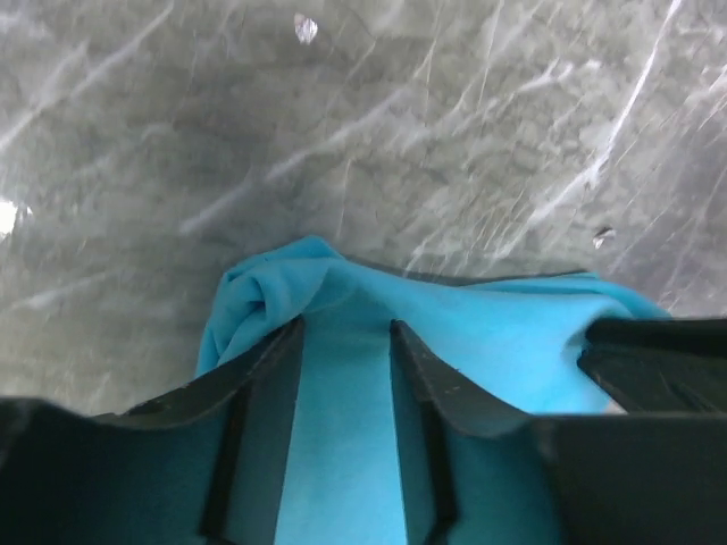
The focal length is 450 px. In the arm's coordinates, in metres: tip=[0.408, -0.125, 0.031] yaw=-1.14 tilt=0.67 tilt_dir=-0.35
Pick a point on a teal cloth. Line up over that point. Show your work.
Teal cloth: at (511, 334)
Going straight down, the gripper lands at: (337, 321)
Offset right in the picture ≈ 0.079 m
Offset up in the picture ≈ -0.024 m
Picture right, in the arm's axes = (cos(yaw), sin(yaw)) = (cos(-1.14), sin(-1.14)) = (0.418, -0.909)
Picture up, in the arm's axes = (-sin(yaw), cos(yaw)) = (0.909, 0.418)
Move = offset right × picture right + offset up × picture up = 0.079 × (0.418, -0.909) + (-0.024) × (0.909, 0.418) = (0.011, -0.082) m
Goal = tip + move = (0.408, -0.125) + (0.011, -0.082) = (0.419, -0.207) m
Length of the move = √(0.011² + (-0.082)²) = 0.083 m
Lined up already (within 0.02 m)? 0.083 ≥ 0.02, so no
